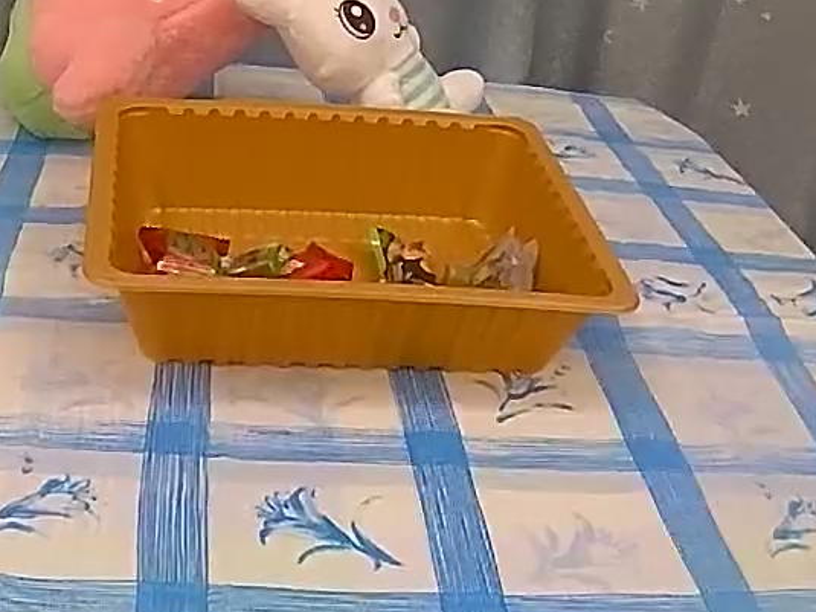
**Question:** If the image is rotated 180 degrees, which side of the white rabbit plush at <363, 43> does the pink plush at <134, 32> end up on: left or right?
**Answer:** right

**Question:** If the photo were rotated 180 degrees, which side of the white rabbit plush at <363, 43> would the pink plush at <134, 32> be on, left or right?
**Answer:** right

**Question:** If the right half of the photo were blacked out, could you still see the part of the blue-checked cloth at <165, 574>?
**Answer:** yes

**Question:** Would a gripper entering from the right border of the photo reach the orange tray at <165, 330> sooner than one entering from the left border?
**Answer:** no

